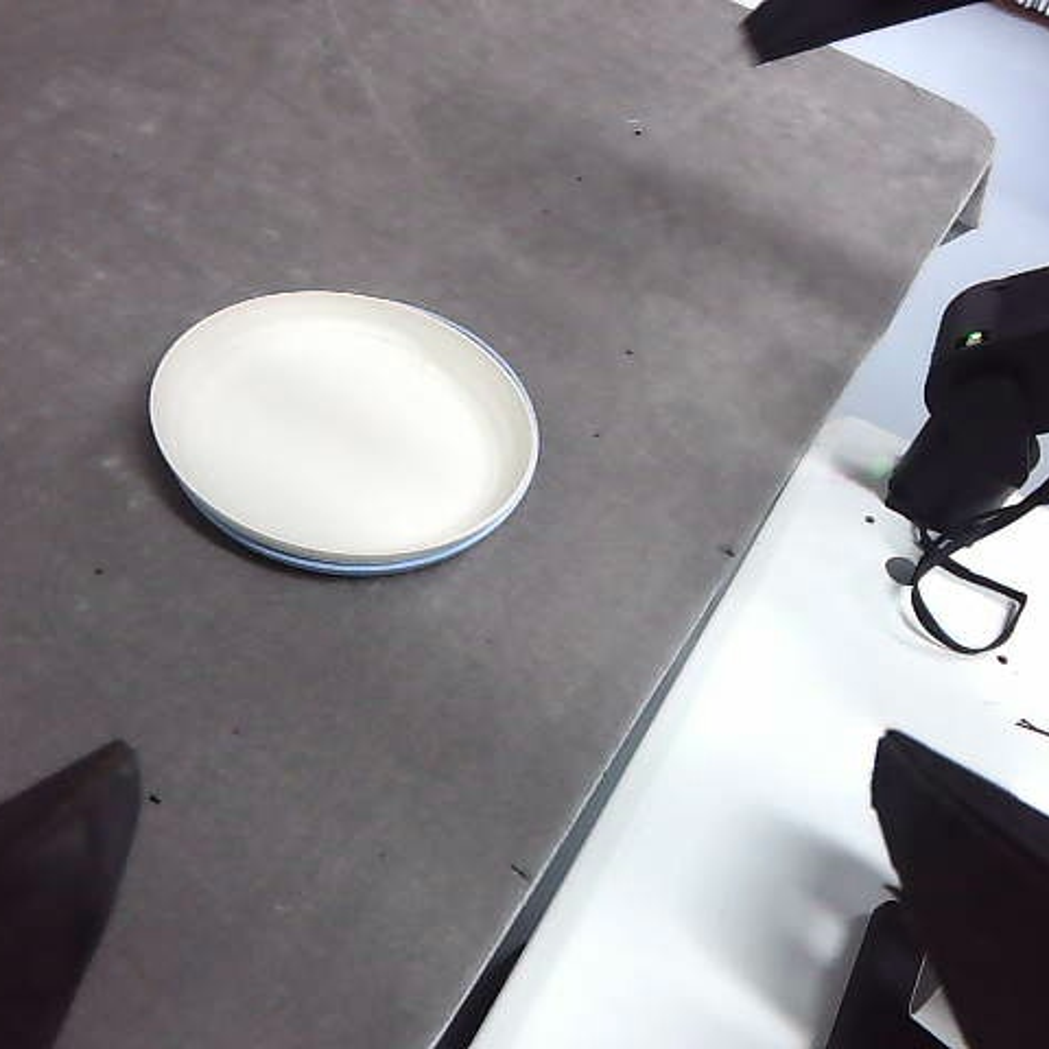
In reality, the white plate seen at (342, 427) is 20.2 cm wide.
